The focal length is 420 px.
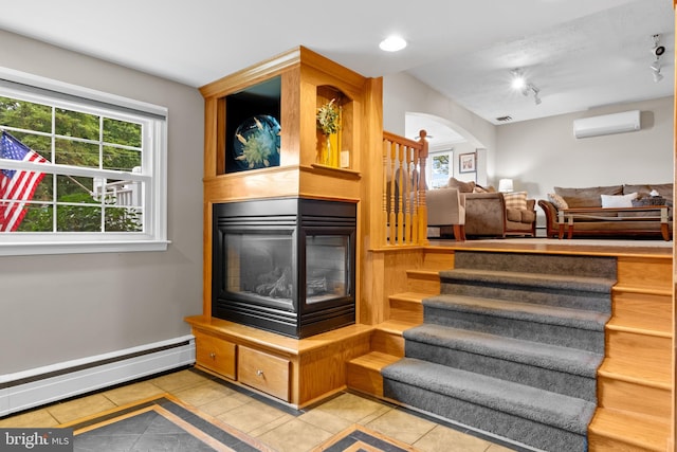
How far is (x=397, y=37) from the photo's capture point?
244 cm

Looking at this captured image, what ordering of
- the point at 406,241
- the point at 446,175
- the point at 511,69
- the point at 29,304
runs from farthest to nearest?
1. the point at 446,175
2. the point at 511,69
3. the point at 406,241
4. the point at 29,304

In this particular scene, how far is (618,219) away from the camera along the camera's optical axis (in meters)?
5.60

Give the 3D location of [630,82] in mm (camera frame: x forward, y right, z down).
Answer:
(5695, 3990, -1962)

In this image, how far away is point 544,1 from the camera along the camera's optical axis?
2061mm

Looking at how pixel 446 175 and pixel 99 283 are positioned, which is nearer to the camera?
pixel 99 283

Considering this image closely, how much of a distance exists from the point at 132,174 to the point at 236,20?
1.36 metres

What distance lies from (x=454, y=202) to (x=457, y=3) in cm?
317

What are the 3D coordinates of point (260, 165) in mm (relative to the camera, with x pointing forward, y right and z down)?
(3076, -573, -444)

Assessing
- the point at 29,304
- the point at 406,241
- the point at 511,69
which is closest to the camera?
the point at 29,304

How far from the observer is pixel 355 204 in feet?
9.84

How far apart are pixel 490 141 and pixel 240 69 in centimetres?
610

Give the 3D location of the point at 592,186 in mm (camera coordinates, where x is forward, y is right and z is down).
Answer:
(7121, 4339, -668)

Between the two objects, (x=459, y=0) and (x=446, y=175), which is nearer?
(x=459, y=0)

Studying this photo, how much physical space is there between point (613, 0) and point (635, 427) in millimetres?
2014

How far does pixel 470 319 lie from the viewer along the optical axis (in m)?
2.76

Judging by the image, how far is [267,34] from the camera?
94.3 inches

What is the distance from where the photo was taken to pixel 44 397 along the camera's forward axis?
247 centimetres

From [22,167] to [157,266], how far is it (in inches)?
40.0

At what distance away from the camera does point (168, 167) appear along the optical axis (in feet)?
10.2

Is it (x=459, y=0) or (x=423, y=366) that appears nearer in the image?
(x=459, y=0)

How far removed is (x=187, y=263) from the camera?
323 cm

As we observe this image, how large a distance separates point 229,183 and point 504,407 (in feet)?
7.47
